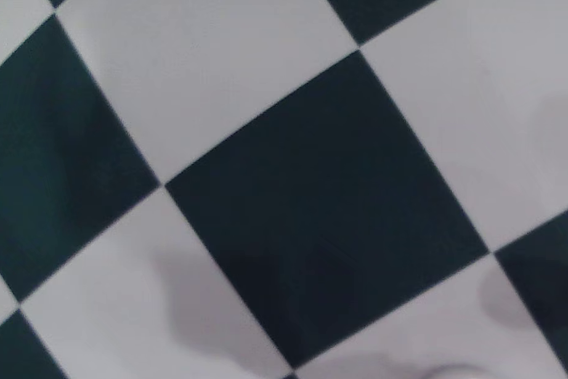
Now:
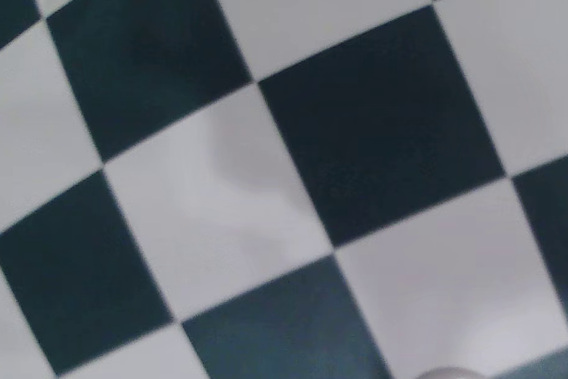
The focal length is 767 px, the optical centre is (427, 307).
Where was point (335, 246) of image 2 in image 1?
[54, 4]
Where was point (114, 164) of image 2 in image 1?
out of view
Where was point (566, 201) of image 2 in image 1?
out of view
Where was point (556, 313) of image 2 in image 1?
[323, 11]
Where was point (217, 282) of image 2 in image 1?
out of view
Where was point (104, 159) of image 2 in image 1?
out of view
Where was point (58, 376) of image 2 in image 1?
out of view
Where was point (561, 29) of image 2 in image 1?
out of view
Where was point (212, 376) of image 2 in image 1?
out of view
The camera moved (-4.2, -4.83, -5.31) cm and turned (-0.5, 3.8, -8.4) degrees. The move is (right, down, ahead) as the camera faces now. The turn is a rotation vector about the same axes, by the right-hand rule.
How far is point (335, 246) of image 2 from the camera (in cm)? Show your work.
Same point in image 1: (54, 4)
Lens distortion: too large to triangulate
Depth by eye ≈ 15.1 cm
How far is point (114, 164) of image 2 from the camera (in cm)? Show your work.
Same point in image 1: out of view, so can't triangulate
Depth by eye ≈ 14.4 cm
